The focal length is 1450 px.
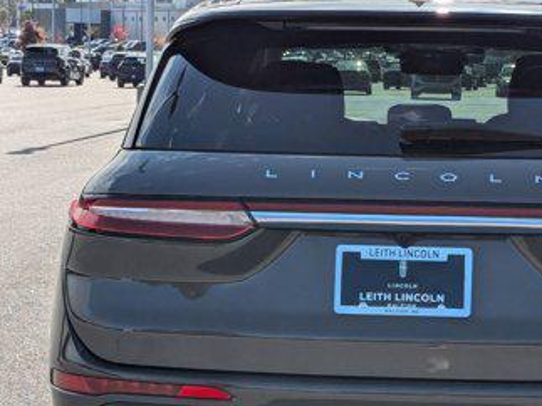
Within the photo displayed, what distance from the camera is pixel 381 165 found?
3684 mm

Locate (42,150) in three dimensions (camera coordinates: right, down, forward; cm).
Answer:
(-365, -84, 2358)

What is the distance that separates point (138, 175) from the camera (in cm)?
379

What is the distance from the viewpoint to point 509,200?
11.7 feet

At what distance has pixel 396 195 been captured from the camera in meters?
3.58

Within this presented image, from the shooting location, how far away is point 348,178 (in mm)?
3627

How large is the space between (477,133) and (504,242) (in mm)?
384

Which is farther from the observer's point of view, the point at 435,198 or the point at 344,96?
the point at 344,96

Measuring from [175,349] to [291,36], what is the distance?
3.25 feet

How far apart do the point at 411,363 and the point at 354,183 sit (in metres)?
0.47

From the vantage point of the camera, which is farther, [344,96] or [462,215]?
[344,96]

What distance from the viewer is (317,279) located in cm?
360

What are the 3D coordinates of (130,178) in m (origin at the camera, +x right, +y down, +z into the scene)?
(-0.36, -0.06, 3.79)

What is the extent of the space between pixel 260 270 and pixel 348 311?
0.79ft

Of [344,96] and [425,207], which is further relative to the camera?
[344,96]

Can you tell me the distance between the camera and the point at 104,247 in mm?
3758

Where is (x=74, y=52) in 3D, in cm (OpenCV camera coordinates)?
(-918, -703, 6919)

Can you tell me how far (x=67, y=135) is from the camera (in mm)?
27794

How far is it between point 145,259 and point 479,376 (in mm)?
895

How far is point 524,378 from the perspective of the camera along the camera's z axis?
3.56 meters

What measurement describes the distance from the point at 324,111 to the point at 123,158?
57cm
